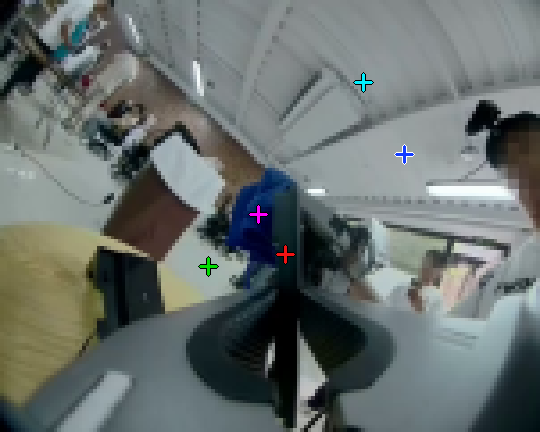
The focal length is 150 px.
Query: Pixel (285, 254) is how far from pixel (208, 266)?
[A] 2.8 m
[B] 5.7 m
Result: A
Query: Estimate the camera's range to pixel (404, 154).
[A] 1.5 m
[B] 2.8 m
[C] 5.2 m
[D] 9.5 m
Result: A
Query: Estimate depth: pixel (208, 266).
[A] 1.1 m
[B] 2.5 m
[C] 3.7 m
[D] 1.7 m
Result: B
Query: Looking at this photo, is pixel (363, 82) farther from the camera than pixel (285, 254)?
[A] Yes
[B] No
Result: A
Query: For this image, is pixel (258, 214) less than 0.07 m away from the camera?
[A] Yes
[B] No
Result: B
